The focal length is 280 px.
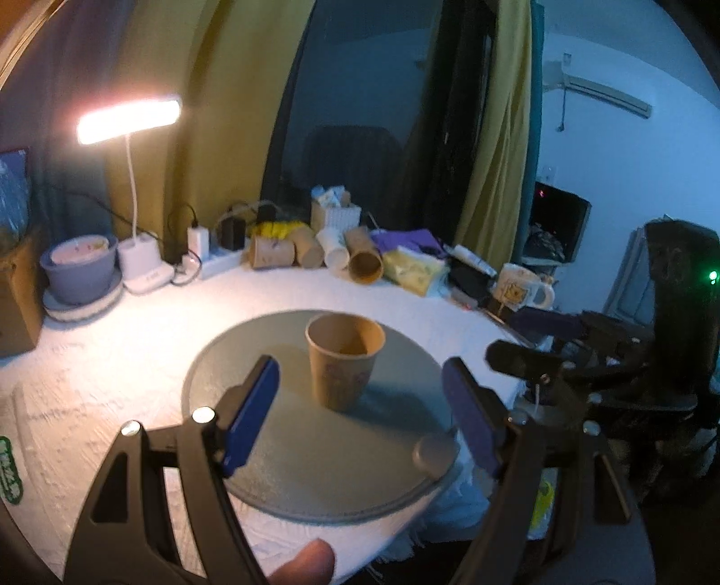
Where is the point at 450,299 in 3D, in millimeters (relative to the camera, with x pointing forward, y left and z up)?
(547, -190, -15)

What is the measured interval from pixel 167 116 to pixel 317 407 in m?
0.422

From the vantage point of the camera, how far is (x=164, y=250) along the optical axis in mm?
446

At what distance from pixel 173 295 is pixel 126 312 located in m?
0.096

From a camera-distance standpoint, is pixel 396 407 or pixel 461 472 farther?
pixel 396 407

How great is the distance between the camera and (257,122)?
0.458 meters

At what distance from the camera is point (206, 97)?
35.7 centimetres

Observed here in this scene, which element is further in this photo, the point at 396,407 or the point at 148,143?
the point at 148,143

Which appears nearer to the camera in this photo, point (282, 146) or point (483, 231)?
point (282, 146)

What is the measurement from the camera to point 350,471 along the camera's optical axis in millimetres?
205

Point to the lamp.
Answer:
(128,120)

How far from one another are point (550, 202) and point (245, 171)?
186.1 cm

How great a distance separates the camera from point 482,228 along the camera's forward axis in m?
1.121

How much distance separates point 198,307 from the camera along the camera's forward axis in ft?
1.259

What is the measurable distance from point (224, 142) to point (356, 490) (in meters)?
0.585

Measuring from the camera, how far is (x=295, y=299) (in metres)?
0.460

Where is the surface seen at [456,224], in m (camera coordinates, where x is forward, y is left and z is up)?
(1.192, -0.452, 0.311)

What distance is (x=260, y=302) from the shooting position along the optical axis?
0.436m
